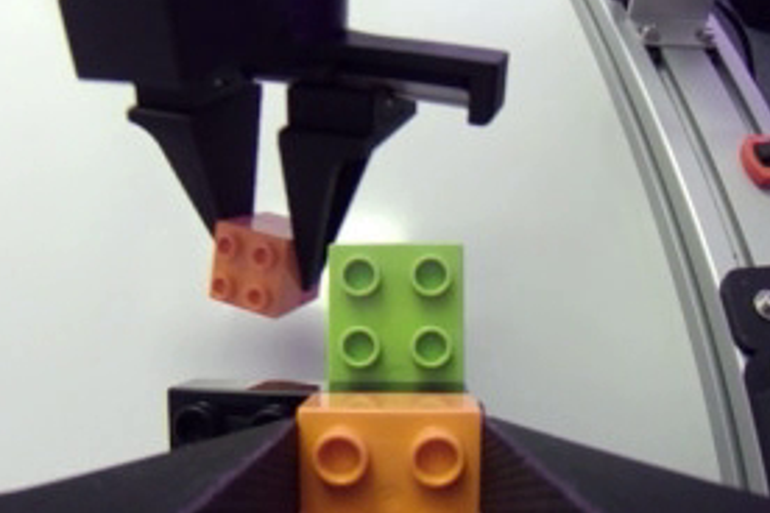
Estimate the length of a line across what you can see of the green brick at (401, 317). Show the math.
Real span ~ 3.0 cm
Edge pixels: (330, 317), (461, 317)
Span in the image = 461 - 330 = 131 px
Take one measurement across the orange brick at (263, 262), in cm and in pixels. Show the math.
Real span ~ 3.6 cm
Edge pixels: (263, 216), (263, 313)
Span in the image = 313 - 216 = 97 px
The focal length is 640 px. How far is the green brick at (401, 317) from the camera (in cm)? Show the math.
Depth = focal length * real span / span in the image = 640 * 3.0 / 131 = 14.7 cm
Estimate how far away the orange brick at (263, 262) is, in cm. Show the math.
Depth = focal length * real span / span in the image = 640 * 3.6 / 97 = 23.8 cm
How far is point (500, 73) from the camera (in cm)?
17.8
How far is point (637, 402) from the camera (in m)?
0.26
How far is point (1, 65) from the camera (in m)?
0.43
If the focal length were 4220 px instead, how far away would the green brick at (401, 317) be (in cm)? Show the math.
Depth = focal length * real span / span in the image = 4220 * 3.0 / 131 = 96.6 cm
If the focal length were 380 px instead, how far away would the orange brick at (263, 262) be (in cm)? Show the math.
Depth = focal length * real span / span in the image = 380 * 3.6 / 97 = 14.1 cm
